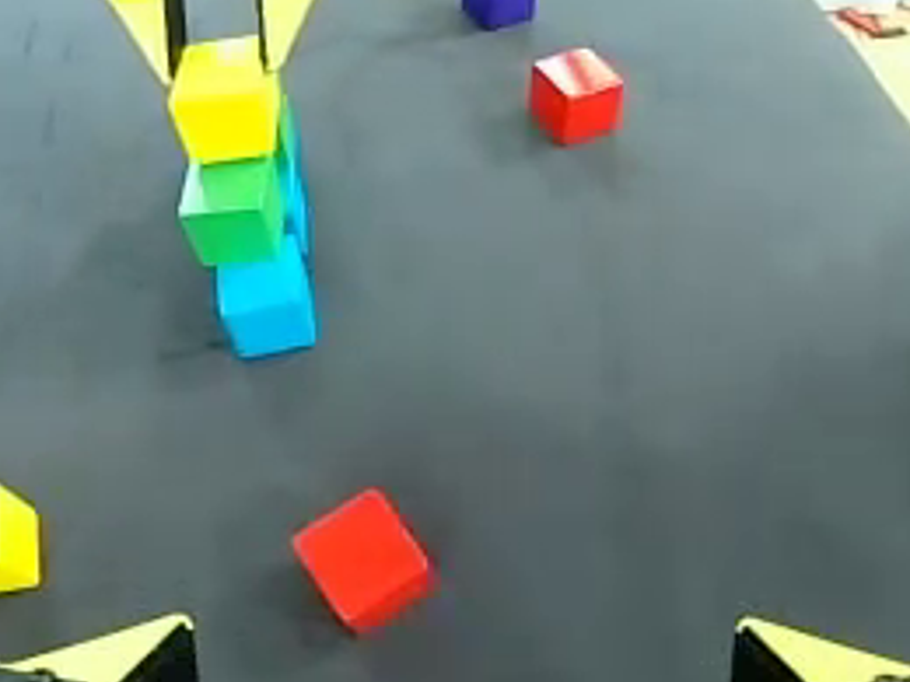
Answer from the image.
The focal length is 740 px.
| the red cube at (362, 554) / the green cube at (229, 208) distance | 119 mm. |
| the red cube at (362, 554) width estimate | 29 mm. |
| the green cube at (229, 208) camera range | 230 mm. |
